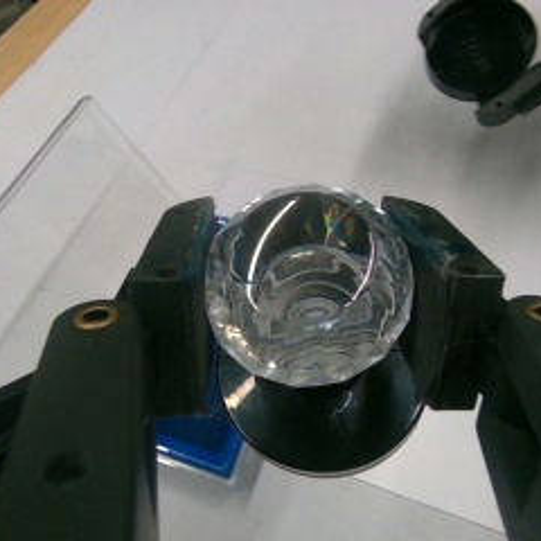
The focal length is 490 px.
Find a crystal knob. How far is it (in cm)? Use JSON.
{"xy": [307, 262], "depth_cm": 10.2}
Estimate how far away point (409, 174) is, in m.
0.306
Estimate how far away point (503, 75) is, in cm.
24.3
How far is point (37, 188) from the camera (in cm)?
22.1
